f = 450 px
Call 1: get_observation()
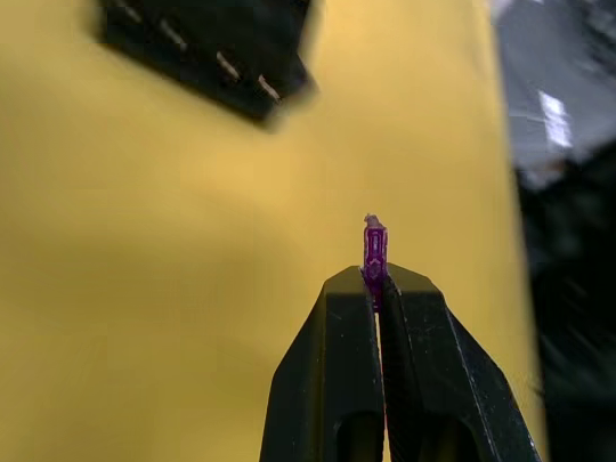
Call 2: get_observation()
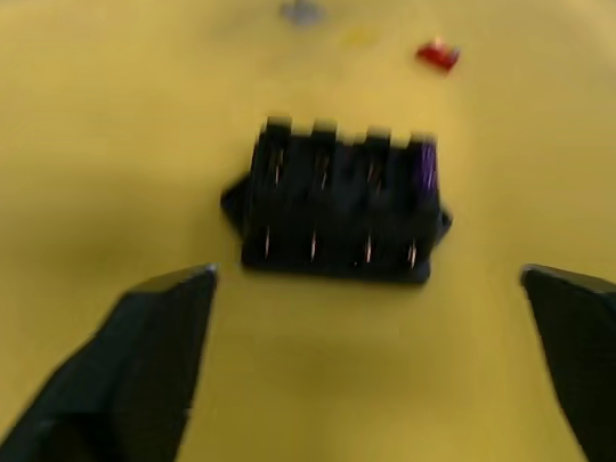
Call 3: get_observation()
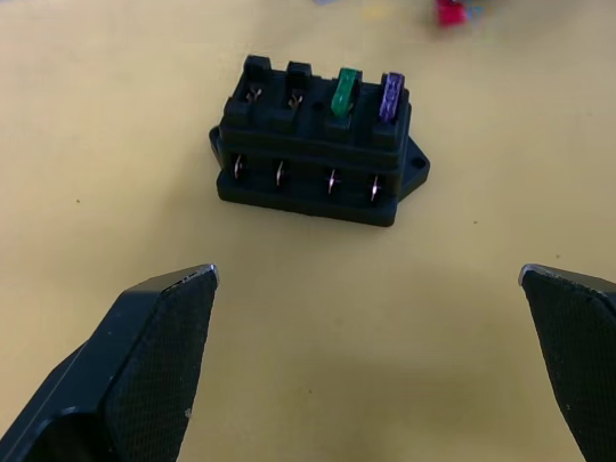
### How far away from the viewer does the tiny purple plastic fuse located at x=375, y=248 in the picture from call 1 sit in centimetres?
Around 9 cm

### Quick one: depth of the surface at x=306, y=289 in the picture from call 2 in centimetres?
Around 15 cm

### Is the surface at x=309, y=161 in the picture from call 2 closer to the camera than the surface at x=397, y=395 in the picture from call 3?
No

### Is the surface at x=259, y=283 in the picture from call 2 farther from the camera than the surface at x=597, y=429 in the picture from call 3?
Yes

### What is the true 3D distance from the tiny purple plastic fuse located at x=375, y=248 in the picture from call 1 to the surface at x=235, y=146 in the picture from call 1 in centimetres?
Around 7 cm

